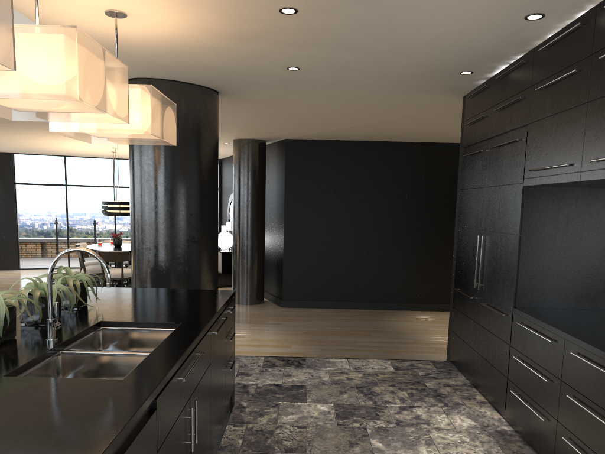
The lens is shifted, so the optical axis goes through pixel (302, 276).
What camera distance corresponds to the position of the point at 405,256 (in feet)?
28.1

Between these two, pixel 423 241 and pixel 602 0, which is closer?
pixel 602 0

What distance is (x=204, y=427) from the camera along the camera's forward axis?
2657 mm

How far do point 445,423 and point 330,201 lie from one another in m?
5.36

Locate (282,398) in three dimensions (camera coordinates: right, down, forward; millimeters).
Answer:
(-151, 930, 3988)

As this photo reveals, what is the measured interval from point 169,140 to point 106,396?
6.25ft

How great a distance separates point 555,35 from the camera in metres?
3.05

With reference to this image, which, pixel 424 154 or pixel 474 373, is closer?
pixel 474 373

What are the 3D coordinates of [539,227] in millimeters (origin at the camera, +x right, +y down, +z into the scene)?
(1580, -328, 3482)

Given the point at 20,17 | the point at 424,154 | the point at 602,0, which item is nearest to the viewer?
the point at 602,0

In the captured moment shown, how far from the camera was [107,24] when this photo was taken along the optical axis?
123 inches

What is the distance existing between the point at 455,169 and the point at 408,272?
1807mm

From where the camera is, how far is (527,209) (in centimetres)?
347

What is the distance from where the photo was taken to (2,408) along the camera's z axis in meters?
1.55

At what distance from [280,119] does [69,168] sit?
8.21 m

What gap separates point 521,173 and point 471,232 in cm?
105

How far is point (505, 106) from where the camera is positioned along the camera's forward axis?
12.4 ft

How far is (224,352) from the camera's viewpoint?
3312 millimetres

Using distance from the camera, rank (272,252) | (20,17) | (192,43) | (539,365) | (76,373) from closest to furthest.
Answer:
1. (76,373)
2. (539,365)
3. (192,43)
4. (20,17)
5. (272,252)

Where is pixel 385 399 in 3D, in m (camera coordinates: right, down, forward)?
(0.64, 0.95, 4.01)

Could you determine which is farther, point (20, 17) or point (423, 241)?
point (423, 241)

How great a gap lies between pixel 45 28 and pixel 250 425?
255 cm

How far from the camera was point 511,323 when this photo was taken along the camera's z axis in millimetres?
3589
